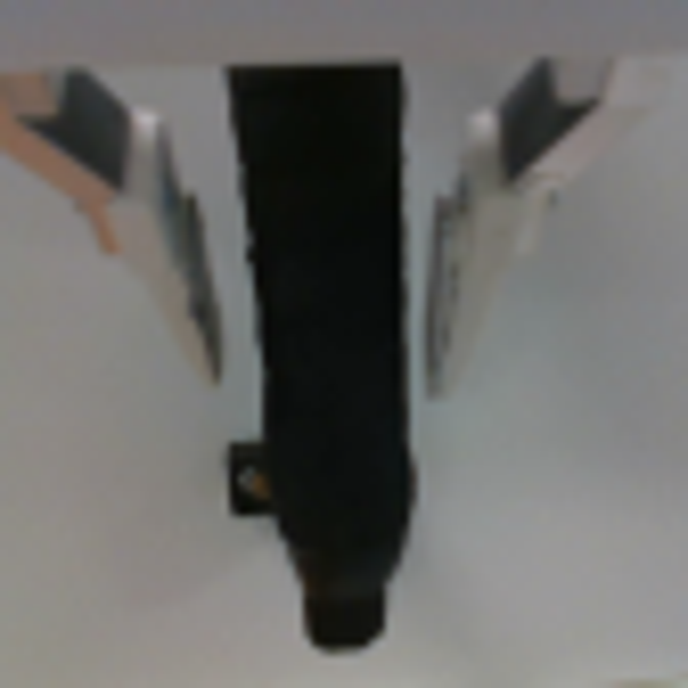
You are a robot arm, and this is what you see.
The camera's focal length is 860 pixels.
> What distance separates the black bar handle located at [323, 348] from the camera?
Around 16.1 cm
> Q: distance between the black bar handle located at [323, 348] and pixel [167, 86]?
Around 9.3 cm
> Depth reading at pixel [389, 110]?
Around 14.9 cm
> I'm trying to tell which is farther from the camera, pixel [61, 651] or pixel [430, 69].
Pixel [61, 651]
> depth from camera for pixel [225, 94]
Around 21.7 cm
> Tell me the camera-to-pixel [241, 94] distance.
Around 14.5 cm
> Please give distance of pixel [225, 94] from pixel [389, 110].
Around 8.2 cm
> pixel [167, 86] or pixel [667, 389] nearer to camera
Pixel [167, 86]
